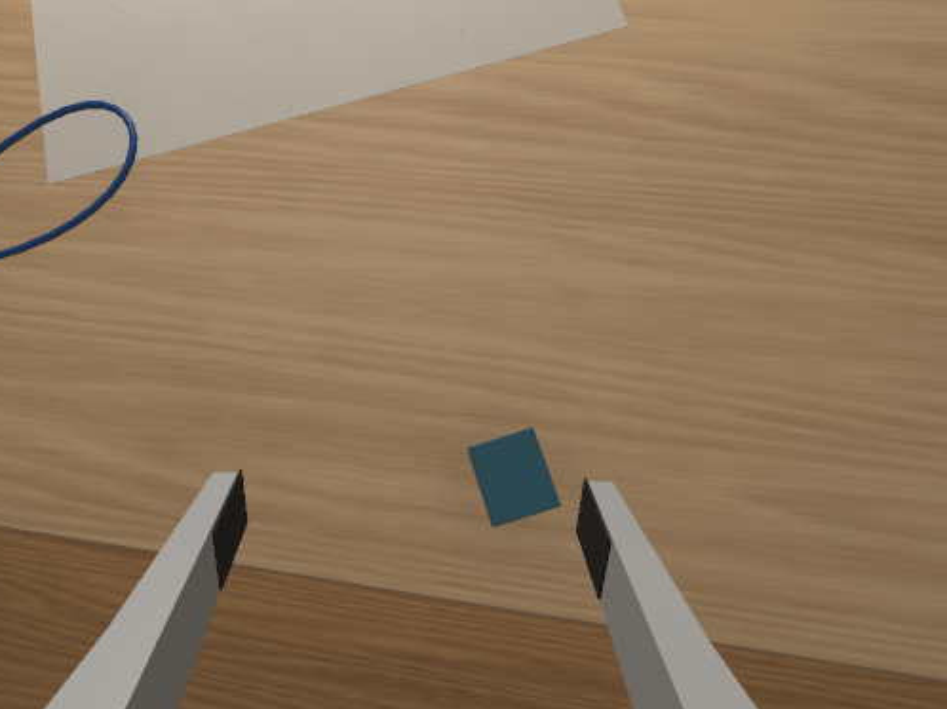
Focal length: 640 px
* **fingertips to the point at (721, 574):** 23 centimetres
* **range to the block at (512, 478):** 31 centimetres
* **the block at (512, 478) left or right of hand:** right
* **left or right from the fingertips to the point at (21, 381):** left
* **tool tip to the point at (21, 381) along axis:** 20 centimetres
